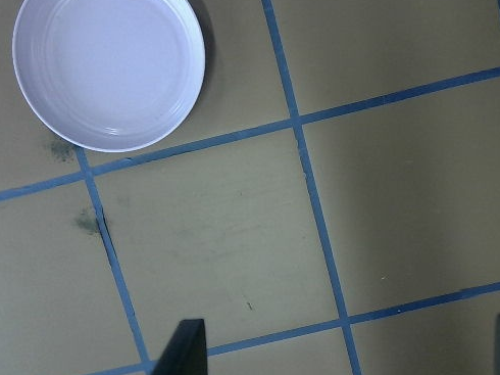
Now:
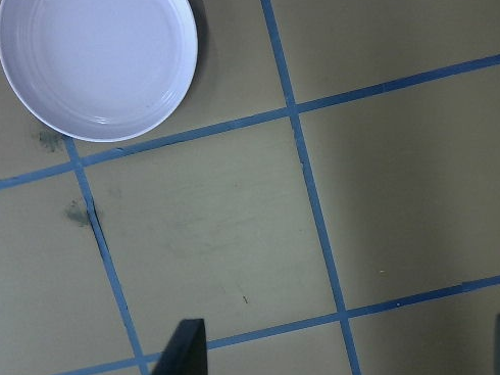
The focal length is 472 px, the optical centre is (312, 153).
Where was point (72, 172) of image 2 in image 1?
[83, 181]
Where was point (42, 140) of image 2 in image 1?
[54, 150]
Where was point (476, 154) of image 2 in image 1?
[473, 164]
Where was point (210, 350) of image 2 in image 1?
[214, 356]
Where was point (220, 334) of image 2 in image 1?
[224, 340]
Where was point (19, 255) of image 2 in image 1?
[30, 262]
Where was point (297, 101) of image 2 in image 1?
[300, 113]
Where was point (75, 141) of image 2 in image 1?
[85, 151]
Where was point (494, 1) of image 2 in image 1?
[490, 17]
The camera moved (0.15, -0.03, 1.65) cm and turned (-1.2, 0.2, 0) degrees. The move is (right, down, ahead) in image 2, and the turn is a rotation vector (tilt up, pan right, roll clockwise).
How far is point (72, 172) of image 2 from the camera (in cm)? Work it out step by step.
Match in image 1: (83, 181)
Lens distortion: small
Without the rotation = (83, 181) rotated by (1.2, -0.2, 0) degrees = (81, 171)
Parallax in x = 81 - 72 = 9 px, too small to triangulate
Depth by eye ≈ 51.0 cm
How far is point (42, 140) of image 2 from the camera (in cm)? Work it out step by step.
Match in image 1: (54, 150)
Lens distortion: small
Without the rotation = (54, 150) rotated by (1.2, -0.2, 0) degrees = (52, 140)
Parallax in x = 52 - 42 = 10 px
Pixels from centre = 52 - 312 = -260 px
Depth = (focal length · move right - pixels from centre · move ahead) / parallax = (472 · 0.15 - (-260) · 1.65) / 10 = (70.8 - (-429)) / 10 = 499.8 / 10 = 50.0 cm
